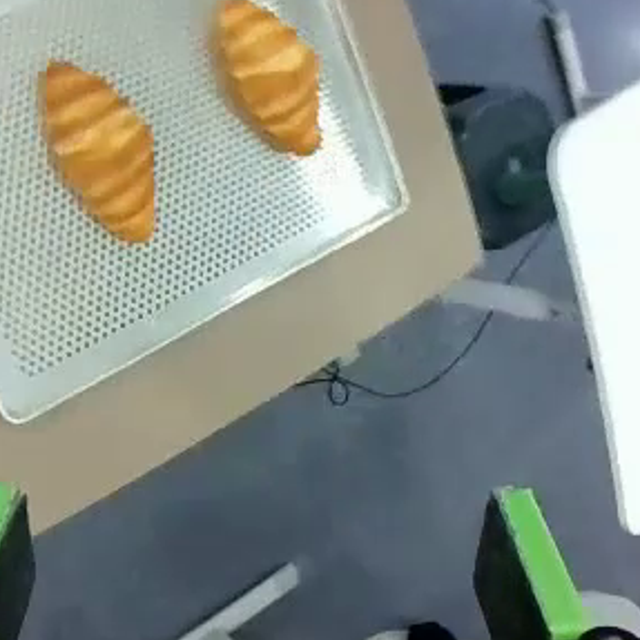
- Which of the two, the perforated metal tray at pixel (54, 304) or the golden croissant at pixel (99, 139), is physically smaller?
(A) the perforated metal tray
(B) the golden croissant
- B
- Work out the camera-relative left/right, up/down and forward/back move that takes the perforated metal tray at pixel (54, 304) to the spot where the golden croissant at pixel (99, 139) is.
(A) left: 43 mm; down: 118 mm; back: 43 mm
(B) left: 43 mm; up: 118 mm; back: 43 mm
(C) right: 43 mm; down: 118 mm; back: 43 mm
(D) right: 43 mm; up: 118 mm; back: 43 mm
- D
